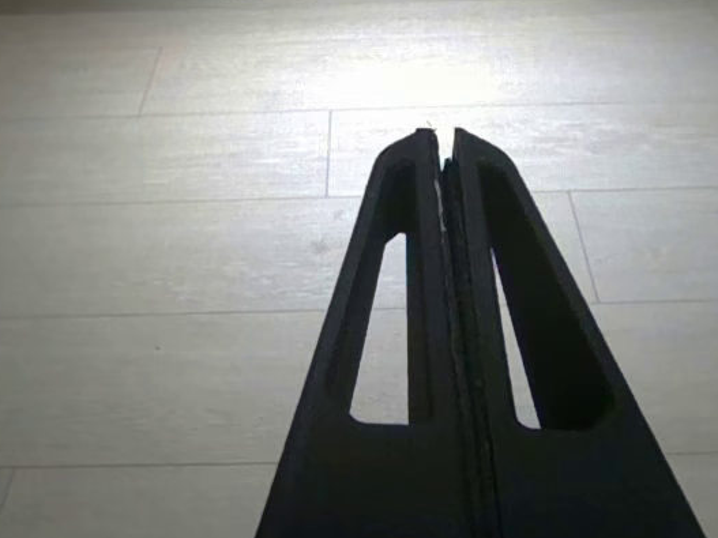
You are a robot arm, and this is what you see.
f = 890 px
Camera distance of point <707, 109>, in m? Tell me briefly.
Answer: Point <707, 109> sits about 1.24 meters away.
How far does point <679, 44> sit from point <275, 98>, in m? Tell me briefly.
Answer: Somewhere around 0.64 meters.
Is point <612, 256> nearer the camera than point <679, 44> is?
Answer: Yes.
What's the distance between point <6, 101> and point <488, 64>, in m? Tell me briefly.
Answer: Straight line: 0.74 meters.
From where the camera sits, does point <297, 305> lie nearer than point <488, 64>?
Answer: Yes.
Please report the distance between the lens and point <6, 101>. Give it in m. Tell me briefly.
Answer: About 1.32 meters.
